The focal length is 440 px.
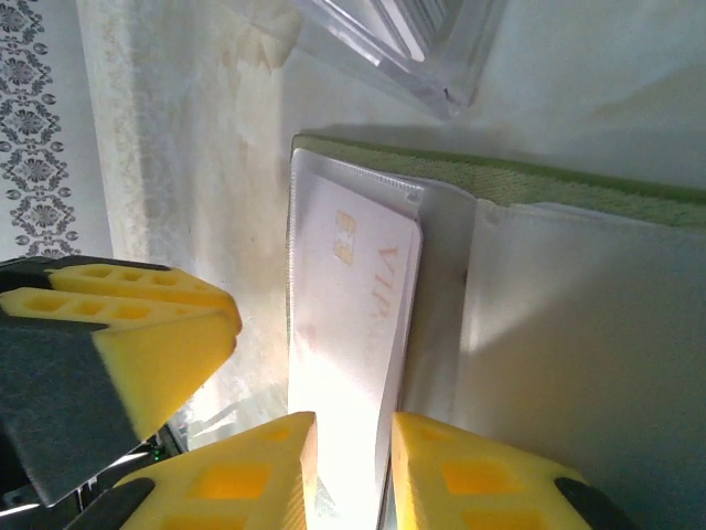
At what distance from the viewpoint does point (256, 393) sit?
208 millimetres

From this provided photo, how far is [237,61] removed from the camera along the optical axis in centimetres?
16.8

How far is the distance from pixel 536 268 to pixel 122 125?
0.41m

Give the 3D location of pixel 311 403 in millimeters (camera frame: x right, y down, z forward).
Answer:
(-15, 48, 157)

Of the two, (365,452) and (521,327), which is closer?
(521,327)

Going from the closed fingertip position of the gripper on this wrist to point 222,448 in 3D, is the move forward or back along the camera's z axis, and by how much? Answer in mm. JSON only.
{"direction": "back", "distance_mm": 20}

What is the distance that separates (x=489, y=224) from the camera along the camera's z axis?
0.09 meters

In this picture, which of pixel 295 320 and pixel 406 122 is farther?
pixel 295 320

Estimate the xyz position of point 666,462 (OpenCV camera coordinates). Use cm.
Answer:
(4.7, 2.9, 6.5)

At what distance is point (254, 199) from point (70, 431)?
9.9 centimetres

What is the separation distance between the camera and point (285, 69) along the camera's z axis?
0.14 metres

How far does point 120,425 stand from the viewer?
0.12m

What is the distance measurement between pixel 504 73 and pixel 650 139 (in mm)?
28

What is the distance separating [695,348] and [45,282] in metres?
0.17

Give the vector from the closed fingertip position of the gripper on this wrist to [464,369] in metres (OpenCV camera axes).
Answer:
(0.024, -0.013, 0.003)

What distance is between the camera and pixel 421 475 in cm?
6.6

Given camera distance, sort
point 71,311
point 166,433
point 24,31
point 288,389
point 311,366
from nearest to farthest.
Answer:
point 71,311
point 311,366
point 288,389
point 166,433
point 24,31

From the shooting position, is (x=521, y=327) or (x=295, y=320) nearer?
(x=521, y=327)

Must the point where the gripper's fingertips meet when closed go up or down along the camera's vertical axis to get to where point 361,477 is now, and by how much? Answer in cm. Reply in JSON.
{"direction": "down", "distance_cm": 3.0}

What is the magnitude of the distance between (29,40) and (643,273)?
0.71 meters

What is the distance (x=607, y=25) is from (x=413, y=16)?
0.03 m

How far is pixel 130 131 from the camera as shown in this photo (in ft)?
1.19

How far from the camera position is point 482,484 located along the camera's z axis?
7.0 cm

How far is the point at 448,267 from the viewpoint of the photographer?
0.312ft

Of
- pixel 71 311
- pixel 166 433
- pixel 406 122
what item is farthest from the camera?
pixel 166 433

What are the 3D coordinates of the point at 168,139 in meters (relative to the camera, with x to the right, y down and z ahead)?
(-0.115, -0.081, 0.268)

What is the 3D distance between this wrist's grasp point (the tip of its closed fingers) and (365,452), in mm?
43
